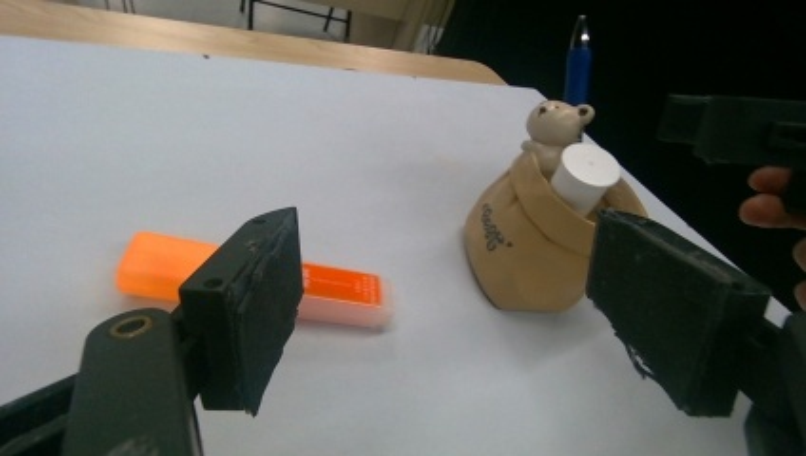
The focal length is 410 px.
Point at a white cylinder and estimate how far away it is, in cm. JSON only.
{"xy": [588, 170], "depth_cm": 18.4}
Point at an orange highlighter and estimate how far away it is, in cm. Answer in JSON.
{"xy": [343, 299], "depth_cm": 18.7}
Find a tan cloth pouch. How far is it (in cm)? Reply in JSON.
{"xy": [527, 234], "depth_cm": 20.9}
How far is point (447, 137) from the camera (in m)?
0.364
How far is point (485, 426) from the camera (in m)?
0.185
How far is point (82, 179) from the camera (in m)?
0.201
